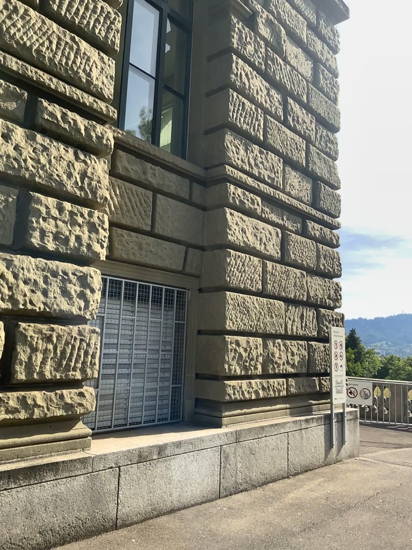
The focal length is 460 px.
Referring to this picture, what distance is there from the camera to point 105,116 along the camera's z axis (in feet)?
14.0

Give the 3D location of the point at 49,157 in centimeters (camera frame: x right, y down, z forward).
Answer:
(-127, -91, 374)

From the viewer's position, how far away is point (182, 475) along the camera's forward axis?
4.30 meters

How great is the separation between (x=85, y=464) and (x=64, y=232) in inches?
72.6

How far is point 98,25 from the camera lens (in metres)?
4.27

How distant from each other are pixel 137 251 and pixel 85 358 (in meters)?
1.45

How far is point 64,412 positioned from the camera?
3.61 meters

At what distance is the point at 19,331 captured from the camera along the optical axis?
11.2 feet

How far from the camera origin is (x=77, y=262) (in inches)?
151

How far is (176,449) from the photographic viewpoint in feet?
14.1

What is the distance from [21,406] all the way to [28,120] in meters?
2.20

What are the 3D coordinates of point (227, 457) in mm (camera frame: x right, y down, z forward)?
(231, 1951, 4758)

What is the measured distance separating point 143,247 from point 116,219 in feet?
1.79

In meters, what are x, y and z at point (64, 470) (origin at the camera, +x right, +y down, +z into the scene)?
(-1.05, 1.51, 3.44)

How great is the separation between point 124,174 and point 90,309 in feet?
5.16

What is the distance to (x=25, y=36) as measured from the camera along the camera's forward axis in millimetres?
3648

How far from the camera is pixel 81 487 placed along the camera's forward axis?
351cm
